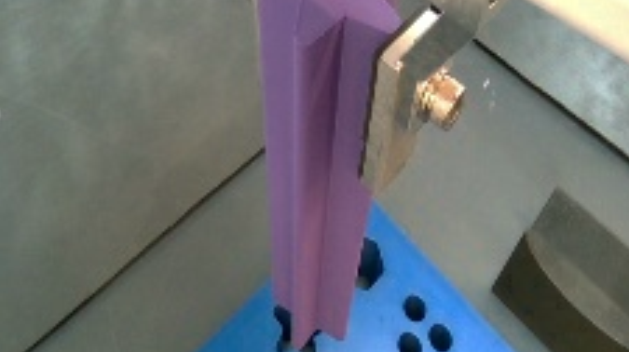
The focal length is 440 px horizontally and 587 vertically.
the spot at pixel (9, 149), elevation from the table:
95 mm
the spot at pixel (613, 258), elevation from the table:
24 mm
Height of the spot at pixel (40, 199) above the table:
65 mm
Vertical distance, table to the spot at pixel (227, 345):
48 mm
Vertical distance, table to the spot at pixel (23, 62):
127 mm
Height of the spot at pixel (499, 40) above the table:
0 mm
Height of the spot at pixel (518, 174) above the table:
0 mm
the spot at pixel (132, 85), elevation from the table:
88 mm
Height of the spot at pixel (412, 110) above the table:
291 mm
